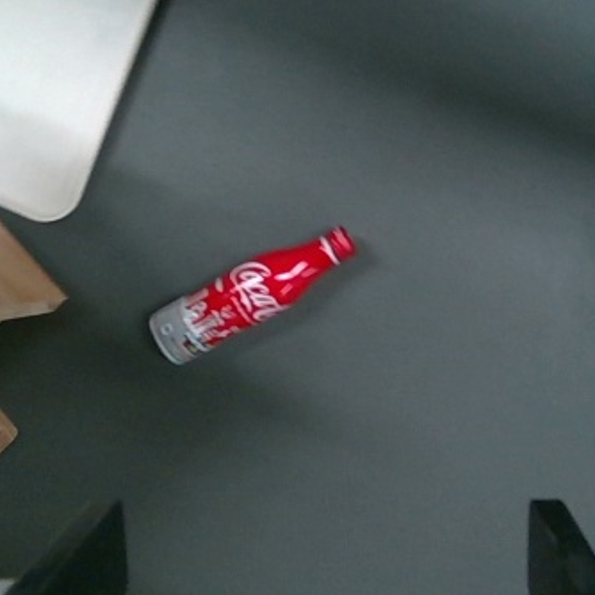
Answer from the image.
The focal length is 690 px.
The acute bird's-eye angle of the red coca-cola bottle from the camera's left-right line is 28°.
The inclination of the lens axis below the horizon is 80°.
